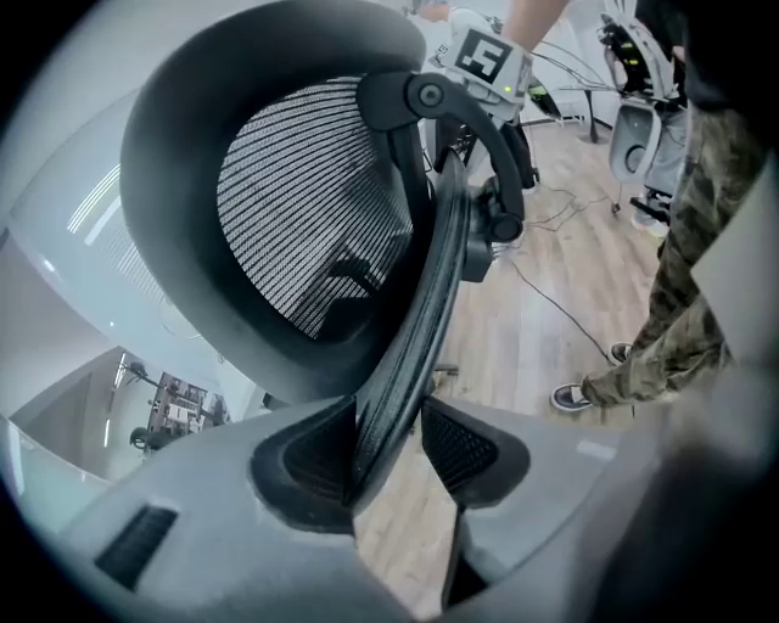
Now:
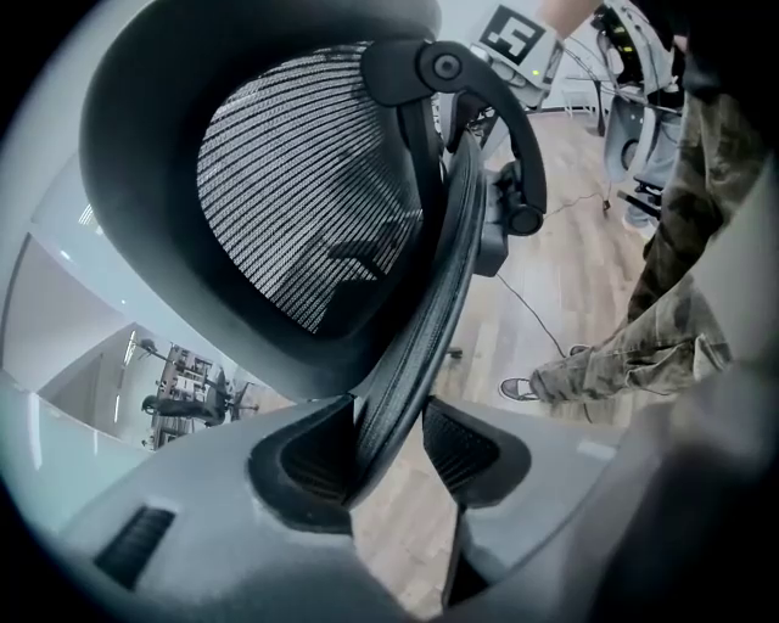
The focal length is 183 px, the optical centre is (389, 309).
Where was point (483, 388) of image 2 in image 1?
[534, 401]
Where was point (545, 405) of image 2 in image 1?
[597, 410]
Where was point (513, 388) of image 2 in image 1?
[566, 396]
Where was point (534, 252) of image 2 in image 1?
[556, 256]
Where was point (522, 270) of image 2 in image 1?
[549, 275]
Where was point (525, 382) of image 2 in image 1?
[577, 388]
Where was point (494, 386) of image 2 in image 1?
[545, 397]
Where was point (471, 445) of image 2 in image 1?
on the gripper
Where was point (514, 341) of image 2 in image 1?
[556, 347]
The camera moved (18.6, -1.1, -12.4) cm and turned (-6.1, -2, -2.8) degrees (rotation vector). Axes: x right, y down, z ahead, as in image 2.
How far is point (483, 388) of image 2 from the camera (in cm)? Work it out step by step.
Same point in image 1: (534, 401)
Lens distortion: too large to triangulate
Depth ≈ 76.6 cm
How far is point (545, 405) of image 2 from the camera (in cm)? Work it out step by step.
Same point in image 1: (597, 410)
Lens distortion: too large to triangulate
Depth ≈ 58.4 cm
